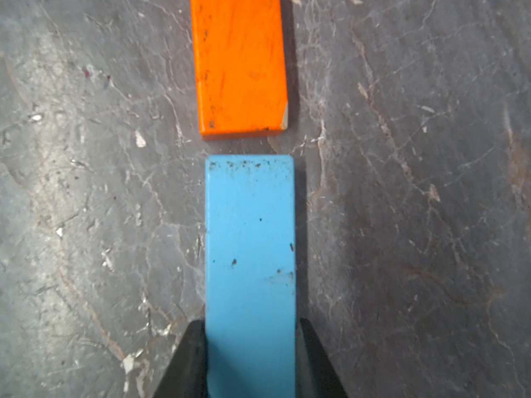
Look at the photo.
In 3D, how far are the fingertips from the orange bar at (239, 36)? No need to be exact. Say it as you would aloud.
four inches
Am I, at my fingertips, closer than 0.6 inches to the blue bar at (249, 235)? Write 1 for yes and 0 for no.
0
